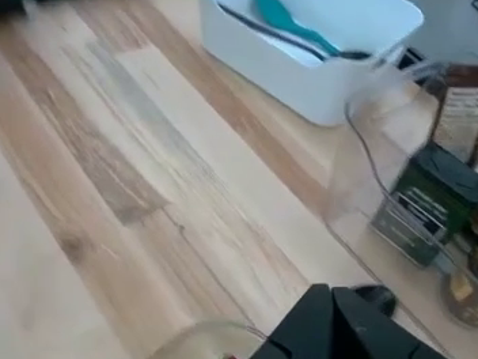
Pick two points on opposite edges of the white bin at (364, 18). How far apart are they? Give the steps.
Real size ≈ 19.0 cm
Opposite edges: (211, 54), (401, 54)
Apparent size = 401 - 211 = 190 px
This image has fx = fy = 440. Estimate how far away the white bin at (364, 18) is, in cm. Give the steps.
Distance = focal length * real size / apparent size = 440 * 19.0 / 190 = 44.0 cm
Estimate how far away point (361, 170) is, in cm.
40.8
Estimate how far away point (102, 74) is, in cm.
41.8
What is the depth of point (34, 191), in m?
0.33
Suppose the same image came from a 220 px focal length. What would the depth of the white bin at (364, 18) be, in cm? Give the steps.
Distance = focal length * real size / apparent size = 220 * 19.0 / 190 = 22.0 cm
